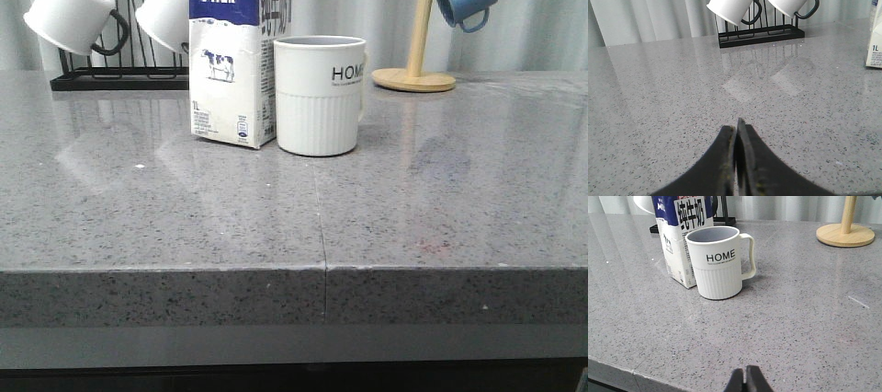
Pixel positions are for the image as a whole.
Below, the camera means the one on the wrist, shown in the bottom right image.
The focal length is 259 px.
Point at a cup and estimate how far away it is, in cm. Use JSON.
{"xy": [718, 262], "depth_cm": 38.1}
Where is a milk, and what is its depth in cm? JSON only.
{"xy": [679, 241], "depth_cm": 41.2}
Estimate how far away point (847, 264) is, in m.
0.495
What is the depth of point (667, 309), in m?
0.414
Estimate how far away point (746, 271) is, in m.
0.506
